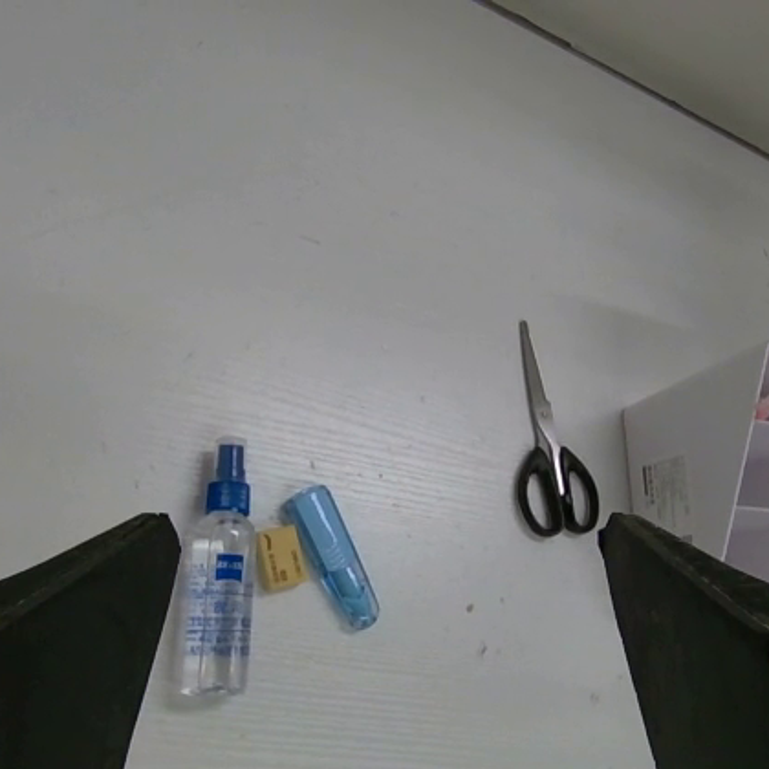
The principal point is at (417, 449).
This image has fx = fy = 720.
Work out the vector from the gripper's fingertips to the small tan eraser, giving x, y, z in centimetres along the camera axes x right, y down, z forward. -> (-6.8, 3.8, 23.6)
vector from the fingertips to the bottle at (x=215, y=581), camera axes (x right, y down, z forward), in centimetres? -> (-9.3, 4.8, 20.1)
